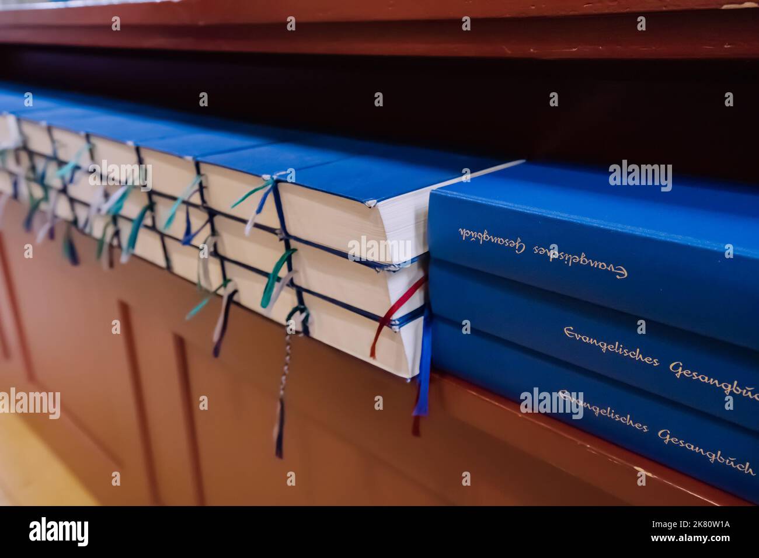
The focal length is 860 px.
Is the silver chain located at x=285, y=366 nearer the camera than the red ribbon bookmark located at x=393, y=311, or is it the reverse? The red ribbon bookmark
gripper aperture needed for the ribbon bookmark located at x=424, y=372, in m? 0.006 m
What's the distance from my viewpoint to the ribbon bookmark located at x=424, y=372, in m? 0.526 m
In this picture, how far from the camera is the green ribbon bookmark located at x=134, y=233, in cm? 68.6 cm
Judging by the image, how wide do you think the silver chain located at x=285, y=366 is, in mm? 4 mm
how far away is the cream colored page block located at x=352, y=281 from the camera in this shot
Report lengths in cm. 52.2 cm
